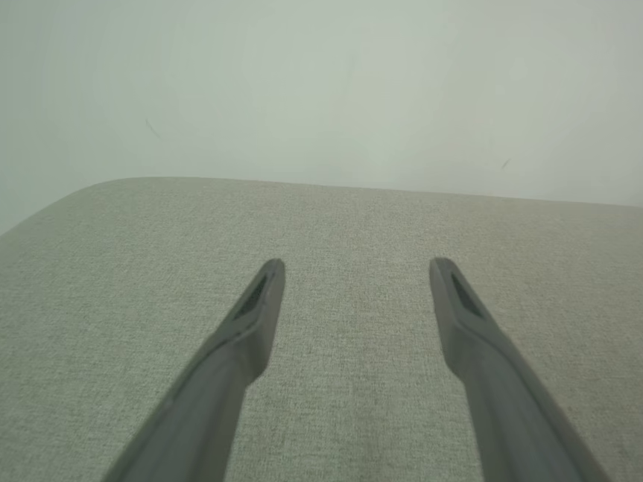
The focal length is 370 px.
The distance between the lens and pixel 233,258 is 30.9cm.
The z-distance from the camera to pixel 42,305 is 26.9cm.
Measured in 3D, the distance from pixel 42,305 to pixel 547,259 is 41.3cm.
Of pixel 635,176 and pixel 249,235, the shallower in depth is pixel 249,235.
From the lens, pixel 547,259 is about 31.3cm away.
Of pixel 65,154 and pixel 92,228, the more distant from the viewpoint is pixel 65,154.
